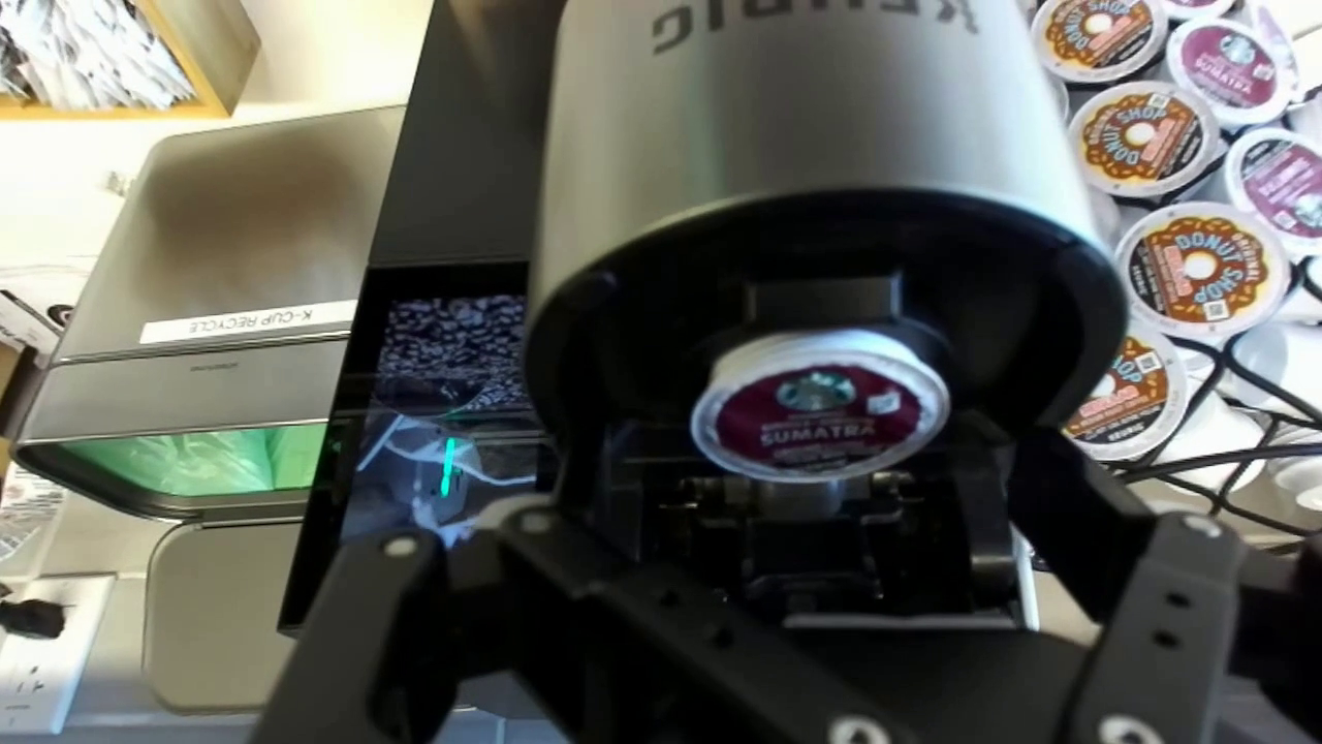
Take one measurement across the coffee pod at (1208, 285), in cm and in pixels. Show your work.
Real size ≈ 5.0 cm
Endpoints: (1174, 204), (1229, 335)
Size in pixels = sqrt((1229 - 1174)^2 + (335 - 204)^2) = 142 px
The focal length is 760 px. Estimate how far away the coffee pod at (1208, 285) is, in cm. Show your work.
Depth = focal length * real size / size in pixels = 760 * 5.0 / 142 = 26.8 cm
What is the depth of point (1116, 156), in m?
0.29
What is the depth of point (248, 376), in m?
0.37
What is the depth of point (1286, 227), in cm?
26.6
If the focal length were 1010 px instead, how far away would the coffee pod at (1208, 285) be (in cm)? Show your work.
Depth = focal length * real size / size in pixels = 1010 * 5.0 / 142 = 35.6 cm
